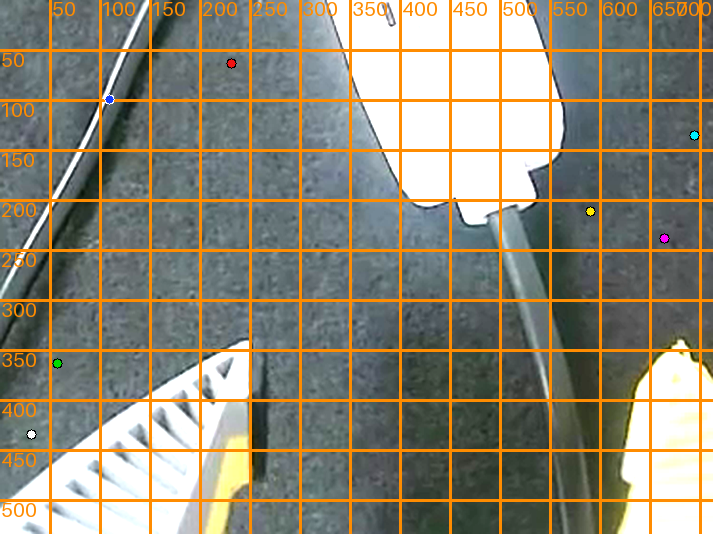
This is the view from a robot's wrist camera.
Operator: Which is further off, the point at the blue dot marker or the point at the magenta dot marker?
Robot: the point at the blue dot marker
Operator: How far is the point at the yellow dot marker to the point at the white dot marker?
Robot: 11.2 centimeters
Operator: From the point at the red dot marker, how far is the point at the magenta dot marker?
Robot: 8.7 centimeters
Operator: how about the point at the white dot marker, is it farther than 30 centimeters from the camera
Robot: no
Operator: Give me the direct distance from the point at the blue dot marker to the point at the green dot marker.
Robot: 5.4 centimeters
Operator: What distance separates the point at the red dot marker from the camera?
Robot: 17.0 centimeters
